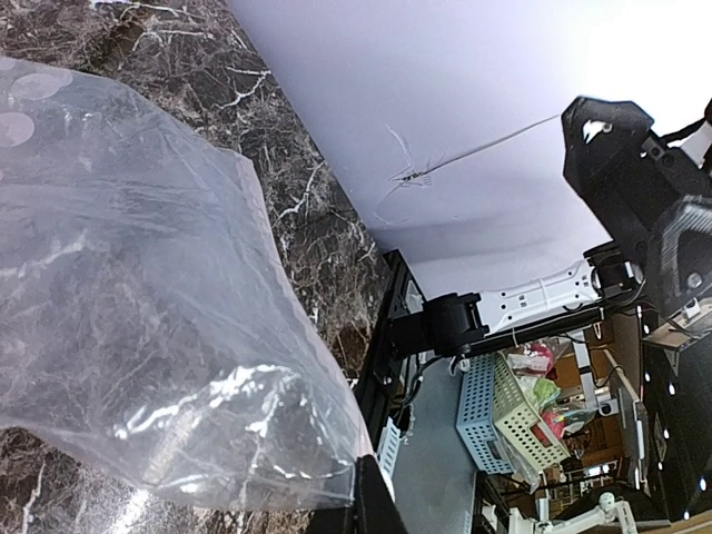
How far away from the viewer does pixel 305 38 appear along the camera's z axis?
1.869 feet

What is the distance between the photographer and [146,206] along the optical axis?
0.285m

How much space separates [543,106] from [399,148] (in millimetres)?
263

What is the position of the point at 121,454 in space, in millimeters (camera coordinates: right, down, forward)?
(-151, 125, 205)

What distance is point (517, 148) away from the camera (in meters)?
0.586

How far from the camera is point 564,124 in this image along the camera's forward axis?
141mm

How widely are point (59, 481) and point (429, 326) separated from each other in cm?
47.0

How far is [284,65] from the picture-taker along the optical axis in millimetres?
603

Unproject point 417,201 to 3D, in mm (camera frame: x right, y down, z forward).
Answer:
(132, -124, 694)

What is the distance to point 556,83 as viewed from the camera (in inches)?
19.93

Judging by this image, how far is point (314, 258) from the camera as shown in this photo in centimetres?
49.1

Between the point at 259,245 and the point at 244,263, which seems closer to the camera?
the point at 244,263

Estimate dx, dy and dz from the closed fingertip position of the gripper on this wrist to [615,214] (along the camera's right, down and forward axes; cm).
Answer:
(15.4, -8.6, 9.0)

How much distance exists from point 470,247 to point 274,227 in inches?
16.85

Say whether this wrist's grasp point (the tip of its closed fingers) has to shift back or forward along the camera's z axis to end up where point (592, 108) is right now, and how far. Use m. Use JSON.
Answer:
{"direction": "forward", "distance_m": 0.041}

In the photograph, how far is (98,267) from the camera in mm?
238

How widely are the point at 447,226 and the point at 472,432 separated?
425mm

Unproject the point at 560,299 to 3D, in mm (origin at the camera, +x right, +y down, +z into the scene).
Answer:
(300, 44, 479)

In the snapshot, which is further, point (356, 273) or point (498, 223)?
point (498, 223)

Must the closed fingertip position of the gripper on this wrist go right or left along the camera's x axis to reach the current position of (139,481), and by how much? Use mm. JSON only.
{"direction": "left", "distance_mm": 144}

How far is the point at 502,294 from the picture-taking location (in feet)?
1.639

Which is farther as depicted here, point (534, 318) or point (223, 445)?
point (534, 318)

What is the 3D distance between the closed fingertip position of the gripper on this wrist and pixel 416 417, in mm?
545

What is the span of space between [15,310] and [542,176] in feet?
2.371

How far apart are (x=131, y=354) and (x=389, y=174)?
0.547 meters

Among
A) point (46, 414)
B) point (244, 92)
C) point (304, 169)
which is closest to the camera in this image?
point (46, 414)

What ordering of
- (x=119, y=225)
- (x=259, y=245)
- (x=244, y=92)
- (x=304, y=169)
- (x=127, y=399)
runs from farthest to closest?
(x=304, y=169) → (x=244, y=92) → (x=259, y=245) → (x=119, y=225) → (x=127, y=399)
